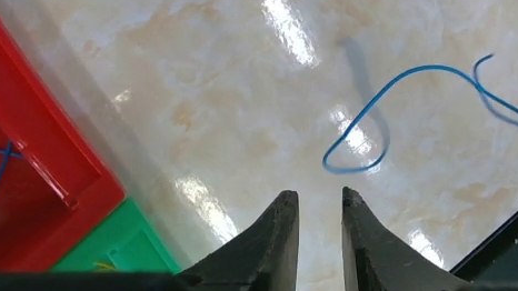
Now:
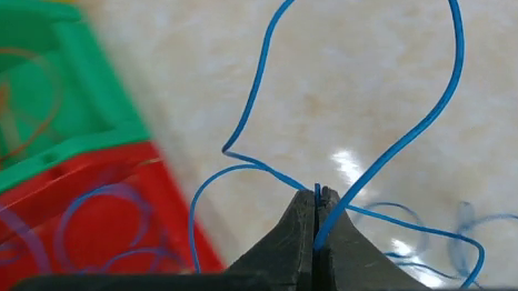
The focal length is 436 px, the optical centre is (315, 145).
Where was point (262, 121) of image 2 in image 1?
out of view
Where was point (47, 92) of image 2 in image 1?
out of view
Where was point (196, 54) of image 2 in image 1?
out of view
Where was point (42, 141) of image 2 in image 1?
out of view
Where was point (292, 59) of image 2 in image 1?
out of view
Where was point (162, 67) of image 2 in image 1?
out of view
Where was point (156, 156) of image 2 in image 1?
out of view
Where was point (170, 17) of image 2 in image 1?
out of view
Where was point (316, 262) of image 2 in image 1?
on the gripper
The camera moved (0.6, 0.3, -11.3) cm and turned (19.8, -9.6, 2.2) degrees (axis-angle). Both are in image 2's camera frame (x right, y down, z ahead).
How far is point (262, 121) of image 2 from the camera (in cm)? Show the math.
In image 1: out of view, so can't triangulate
Depth by eye ≈ 37.3 cm
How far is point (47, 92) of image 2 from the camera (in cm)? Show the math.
In image 1: out of view, so can't triangulate
Depth by eye ≈ 33.8 cm
